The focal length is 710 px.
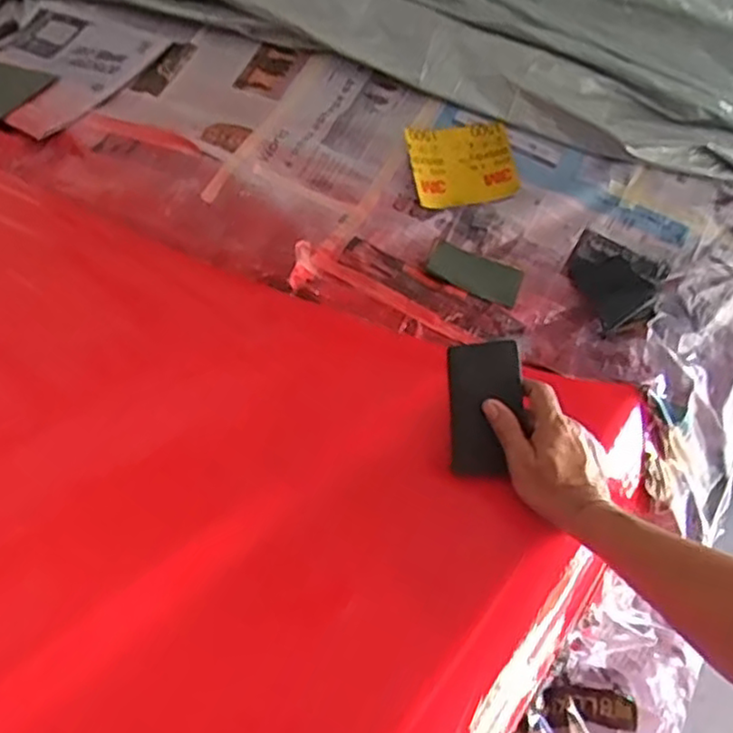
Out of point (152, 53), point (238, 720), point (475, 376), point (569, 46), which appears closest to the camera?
point (238, 720)

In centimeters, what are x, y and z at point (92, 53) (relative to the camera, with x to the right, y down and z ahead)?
(-44.4, -50.9, 115.0)

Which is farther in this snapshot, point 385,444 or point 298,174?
point 298,174

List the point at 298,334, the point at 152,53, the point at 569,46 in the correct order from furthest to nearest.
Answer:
the point at 152,53 → the point at 569,46 → the point at 298,334

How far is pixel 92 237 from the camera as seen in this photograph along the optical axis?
846 millimetres

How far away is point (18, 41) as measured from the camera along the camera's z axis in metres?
1.25

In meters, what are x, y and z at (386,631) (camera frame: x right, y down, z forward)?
(0.018, 0.236, 0.632)

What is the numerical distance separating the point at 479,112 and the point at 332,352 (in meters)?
0.43

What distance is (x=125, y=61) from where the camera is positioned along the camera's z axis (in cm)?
110.3

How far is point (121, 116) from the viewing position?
1.04 metres

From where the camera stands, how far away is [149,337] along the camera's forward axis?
71.0 centimetres

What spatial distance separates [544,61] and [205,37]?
1.680 ft

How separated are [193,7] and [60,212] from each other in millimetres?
415

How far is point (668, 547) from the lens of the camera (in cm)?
52.6

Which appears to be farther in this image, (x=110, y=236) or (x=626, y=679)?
(x=110, y=236)

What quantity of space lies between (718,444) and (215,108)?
0.81 m

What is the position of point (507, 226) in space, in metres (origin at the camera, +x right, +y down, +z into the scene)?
(0.178, -0.176, 0.891)

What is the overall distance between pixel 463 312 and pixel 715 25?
654 millimetres

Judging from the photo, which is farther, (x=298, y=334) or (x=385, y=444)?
(x=298, y=334)

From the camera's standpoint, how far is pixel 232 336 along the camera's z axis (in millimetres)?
732

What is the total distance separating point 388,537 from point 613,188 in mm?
560

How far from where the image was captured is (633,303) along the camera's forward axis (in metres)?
0.86

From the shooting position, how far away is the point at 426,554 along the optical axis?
64.7cm
